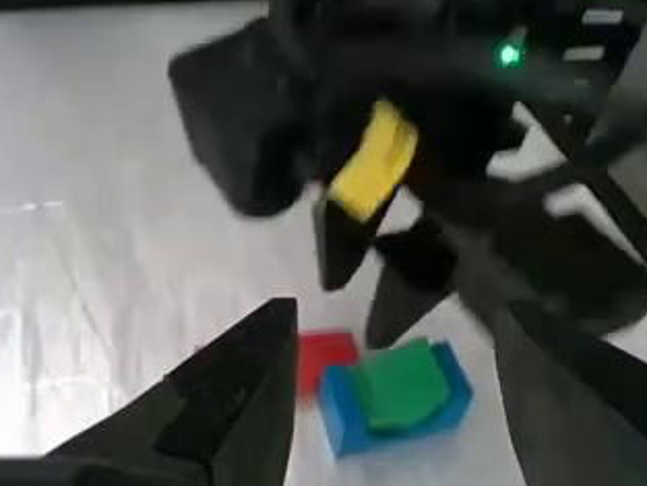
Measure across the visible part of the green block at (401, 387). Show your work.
Physical size ≈ 3.7 cm
Endpoints: (360, 401), (442, 374)
Size in pixels = √((442 - 360)² + (401 - 374)²) = 86 px
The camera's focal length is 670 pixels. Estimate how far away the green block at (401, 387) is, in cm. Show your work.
Distance from the camera = focal length · physical size / size in pixels = 670 · 3.7 / 86 = 28.8 cm
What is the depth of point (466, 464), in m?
0.30
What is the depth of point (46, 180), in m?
0.40
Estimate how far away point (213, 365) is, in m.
0.08
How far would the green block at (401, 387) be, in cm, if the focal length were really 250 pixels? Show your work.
Distance from the camera = focal length · physical size / size in pixels = 250 · 3.7 / 86 = 10.8 cm
